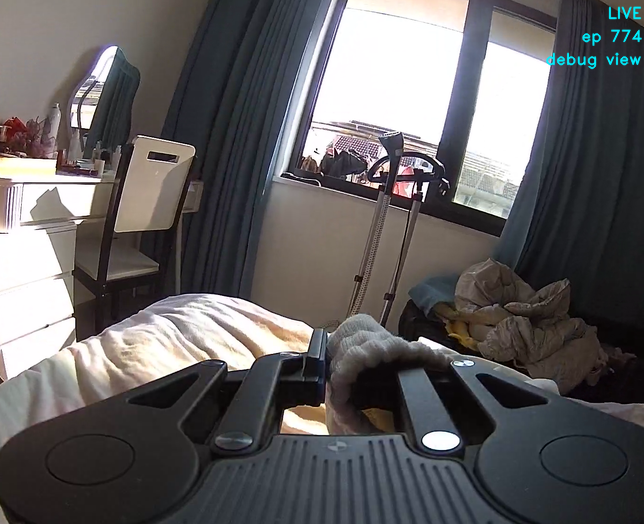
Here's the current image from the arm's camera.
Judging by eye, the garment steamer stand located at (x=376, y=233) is 1.4 m from the camera.
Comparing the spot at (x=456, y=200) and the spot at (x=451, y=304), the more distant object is the spot at (x=456, y=200).
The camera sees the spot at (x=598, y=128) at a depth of 1.3 m.
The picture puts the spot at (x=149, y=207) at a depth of 1.2 m.
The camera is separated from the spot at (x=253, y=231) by 1.7 m.
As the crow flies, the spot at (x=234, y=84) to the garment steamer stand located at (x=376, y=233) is 1.1 m.
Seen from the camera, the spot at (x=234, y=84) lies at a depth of 1.6 m.
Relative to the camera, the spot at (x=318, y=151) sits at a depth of 1.9 m.
